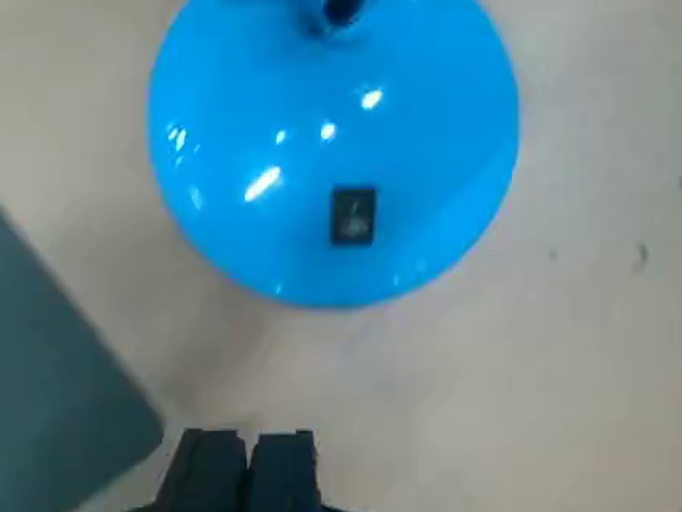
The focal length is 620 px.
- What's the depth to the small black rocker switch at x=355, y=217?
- It's about 7.7 in away.
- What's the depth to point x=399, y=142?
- It's about 8.8 in away.
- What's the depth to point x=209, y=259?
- It's about 8.8 in away.
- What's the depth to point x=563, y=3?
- It's about 9.6 in away.
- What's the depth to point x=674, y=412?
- It's about 9.9 in away.
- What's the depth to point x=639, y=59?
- It's about 9.7 in away.
